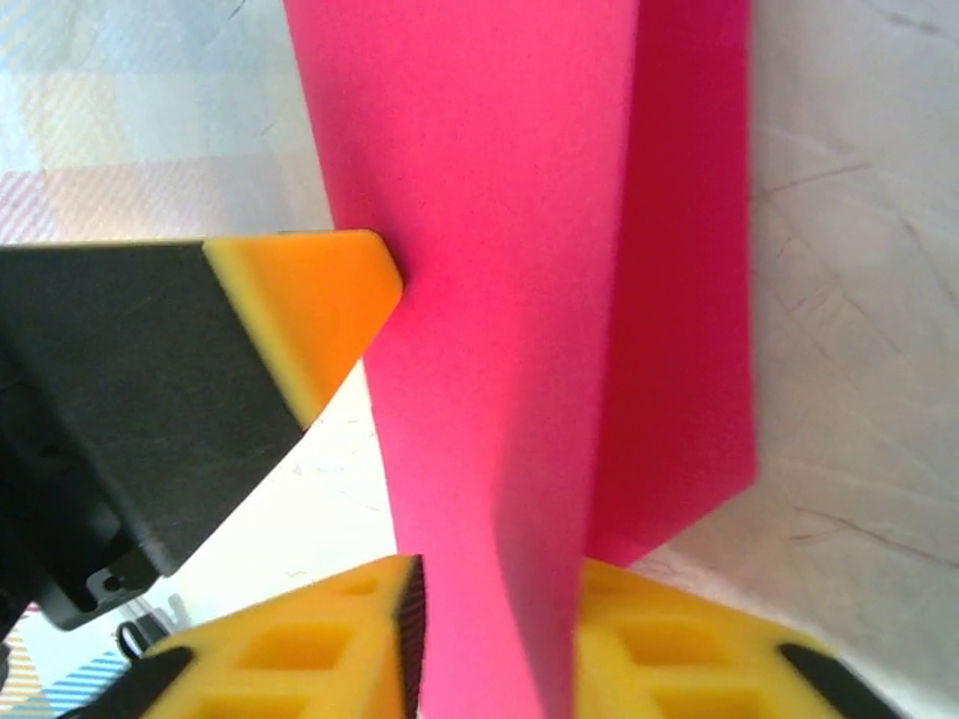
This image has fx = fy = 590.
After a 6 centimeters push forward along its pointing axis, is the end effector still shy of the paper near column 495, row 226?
No.
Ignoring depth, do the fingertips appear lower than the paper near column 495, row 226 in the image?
Yes.
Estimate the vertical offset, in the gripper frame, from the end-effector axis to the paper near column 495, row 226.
4.8 centimeters up.
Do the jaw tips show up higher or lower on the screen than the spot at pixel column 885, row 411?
Lower.
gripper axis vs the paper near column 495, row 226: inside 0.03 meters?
No.
